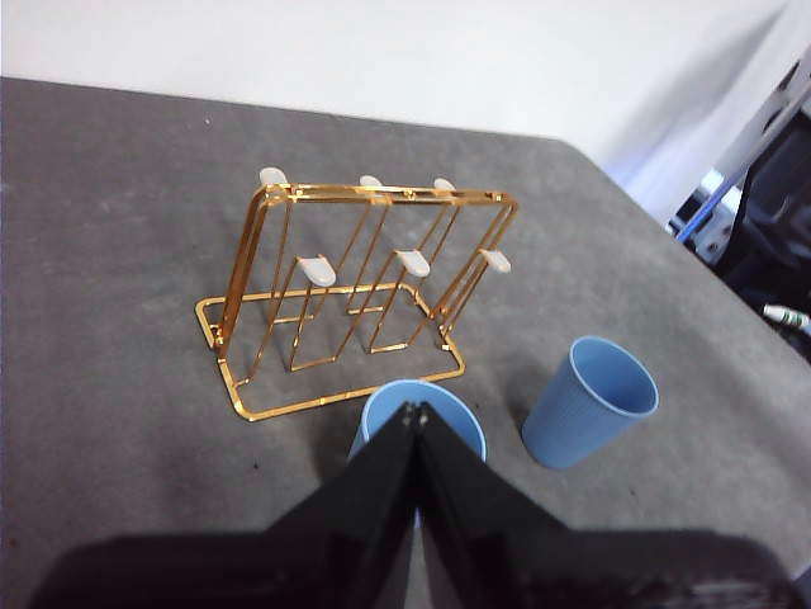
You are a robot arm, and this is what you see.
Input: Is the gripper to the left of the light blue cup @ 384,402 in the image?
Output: No
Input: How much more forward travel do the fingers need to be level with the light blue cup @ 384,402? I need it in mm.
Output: Around 228 millimetres forward.
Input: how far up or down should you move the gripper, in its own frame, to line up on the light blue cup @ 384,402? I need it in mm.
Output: Move the gripper 122 millimetres down.
